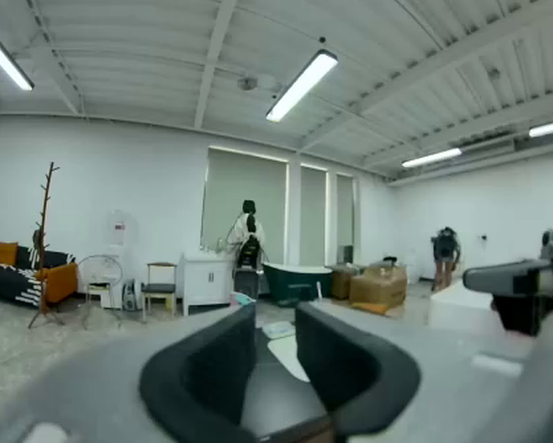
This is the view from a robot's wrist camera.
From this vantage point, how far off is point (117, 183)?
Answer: 2.32 metres.
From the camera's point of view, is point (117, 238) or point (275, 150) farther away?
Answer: Point (275, 150).
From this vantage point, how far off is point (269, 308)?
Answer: 2.75 metres.
